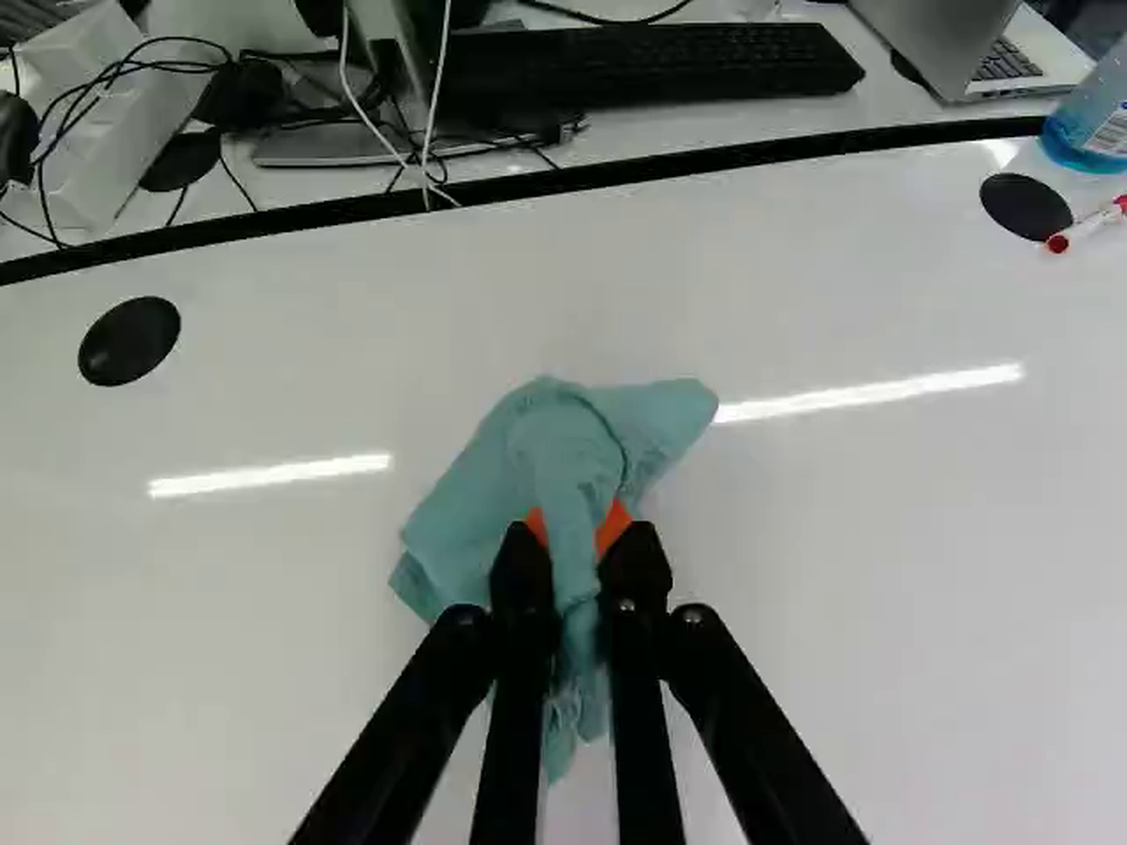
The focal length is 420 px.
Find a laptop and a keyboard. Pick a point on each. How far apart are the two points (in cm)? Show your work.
Laptop: pixel (969, 46), depth ~ 38.3 cm
Keyboard: pixel (650, 64), depth ~ 41.8 cm
Offset in the image plane ~ 30.7 cm
Depth offset = 41.8 - 38.3 = 3.5 cm
Straight-line distance = sqrt(offset in the image plane**2 + depth offset**2) = sqrt(30.7**2 + 3.5**2) = 30.9 cm
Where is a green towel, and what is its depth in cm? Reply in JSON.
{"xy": [569, 476], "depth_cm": 15.2}
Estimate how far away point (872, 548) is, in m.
0.279
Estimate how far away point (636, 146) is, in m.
0.416
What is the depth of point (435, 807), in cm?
23.4
